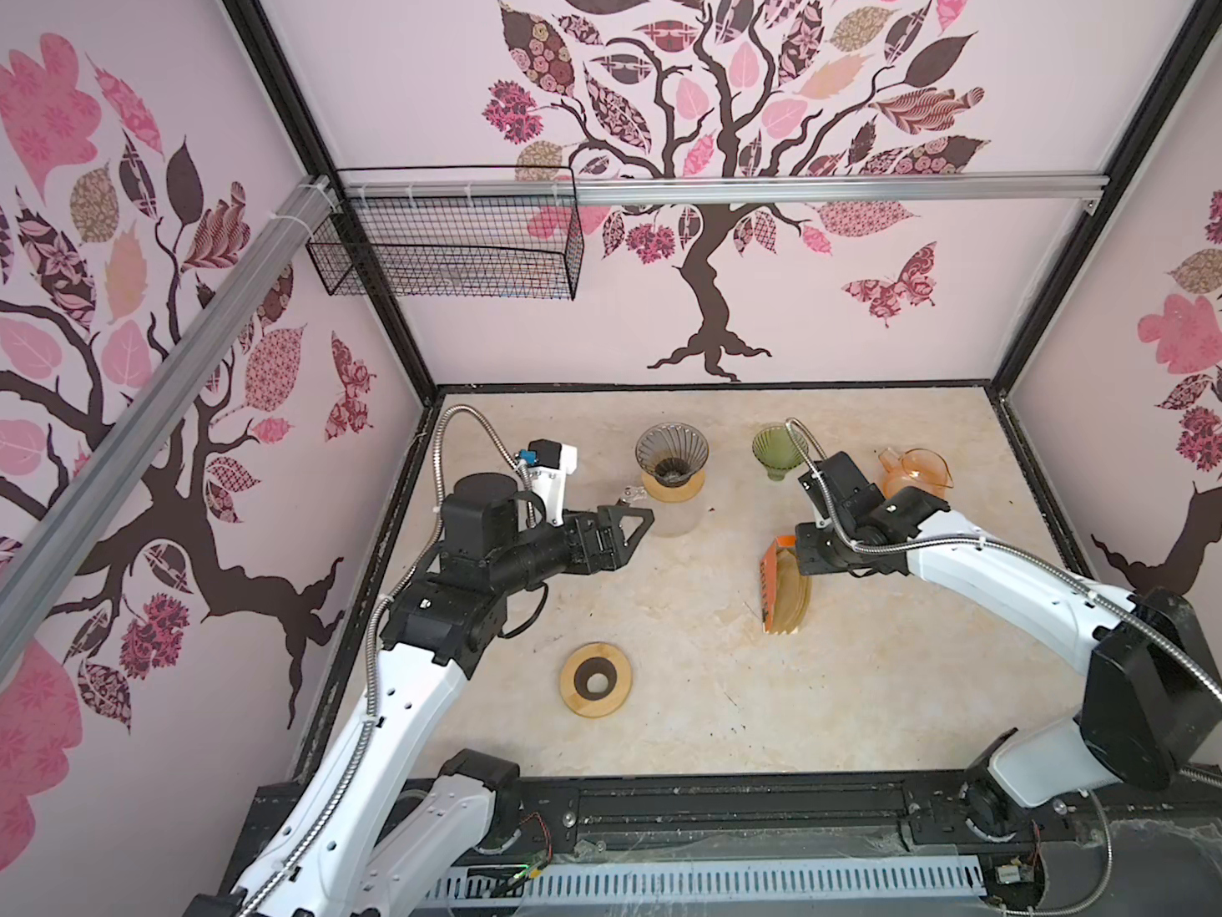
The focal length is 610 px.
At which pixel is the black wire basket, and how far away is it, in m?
(391, 230), 0.959 m
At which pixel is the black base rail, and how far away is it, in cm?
(643, 818), 76.2 cm
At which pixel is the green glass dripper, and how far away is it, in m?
(780, 448), 1.068 m
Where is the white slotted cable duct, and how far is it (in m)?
(948, 873), 0.722 m
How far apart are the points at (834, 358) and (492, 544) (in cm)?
88.0
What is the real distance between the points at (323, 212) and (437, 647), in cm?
70.7
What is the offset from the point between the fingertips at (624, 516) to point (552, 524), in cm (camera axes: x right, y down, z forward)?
-6.7, -0.2, -8.4
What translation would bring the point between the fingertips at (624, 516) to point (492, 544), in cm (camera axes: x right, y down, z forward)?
-10.1, 0.5, -17.6
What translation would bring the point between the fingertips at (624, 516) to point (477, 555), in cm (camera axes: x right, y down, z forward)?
-11.0, 1.2, -18.9
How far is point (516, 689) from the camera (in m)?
0.86
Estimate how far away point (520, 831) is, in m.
0.73
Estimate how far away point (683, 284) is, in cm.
111.2
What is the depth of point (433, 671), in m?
0.47
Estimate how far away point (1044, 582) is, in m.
0.50
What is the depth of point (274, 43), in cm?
76.8
